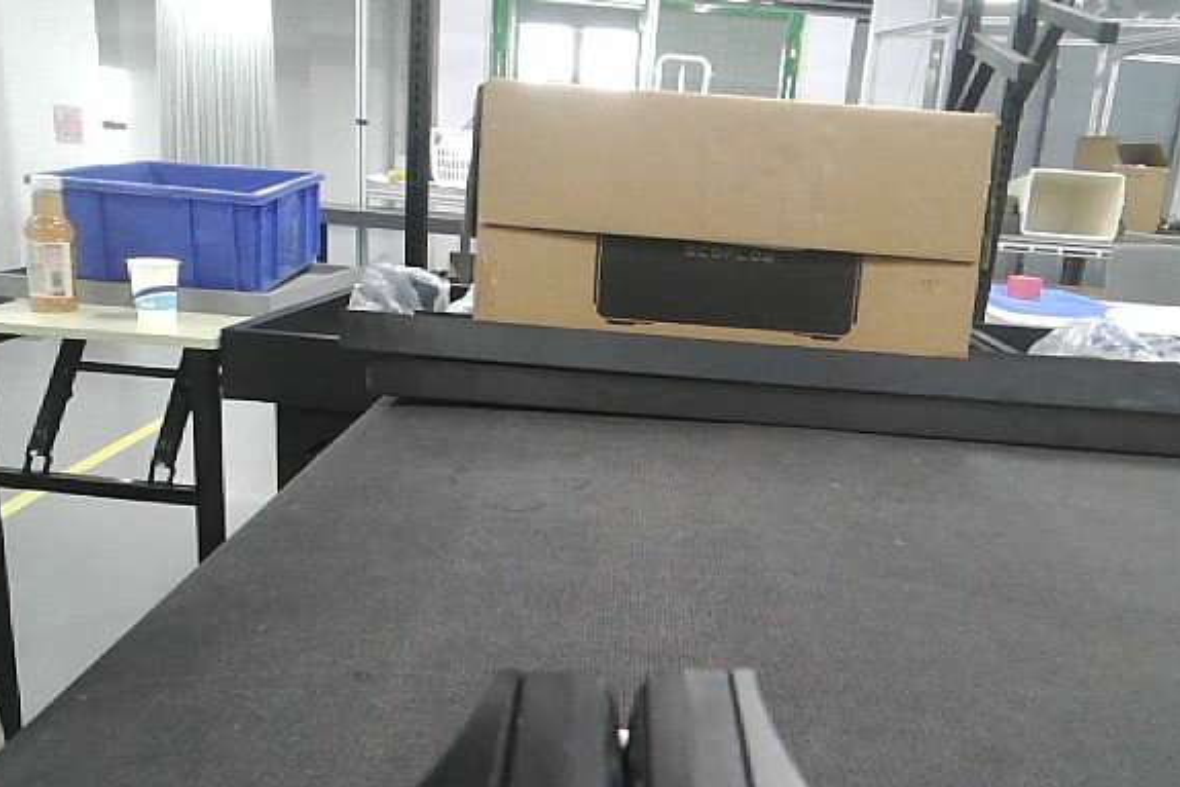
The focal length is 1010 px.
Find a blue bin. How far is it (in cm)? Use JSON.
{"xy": [239, 227], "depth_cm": 148.5}
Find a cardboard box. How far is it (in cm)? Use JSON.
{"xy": [667, 214], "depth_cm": 93.6}
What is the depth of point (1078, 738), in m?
0.44
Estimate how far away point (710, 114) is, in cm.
94.3
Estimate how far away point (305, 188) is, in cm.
169.8
